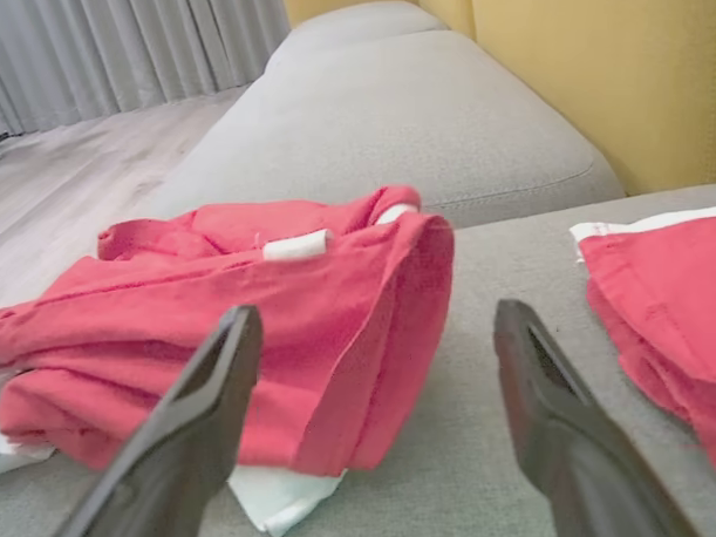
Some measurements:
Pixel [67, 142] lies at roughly 123.2in from the camera.
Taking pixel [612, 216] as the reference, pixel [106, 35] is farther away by 120.5in.
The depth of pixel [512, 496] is 7.8in.
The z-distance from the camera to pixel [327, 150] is 26.4in.
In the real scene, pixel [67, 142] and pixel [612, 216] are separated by 130.2in, point to point.
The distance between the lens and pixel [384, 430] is 8.0in.
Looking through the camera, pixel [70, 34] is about 135.9in away.
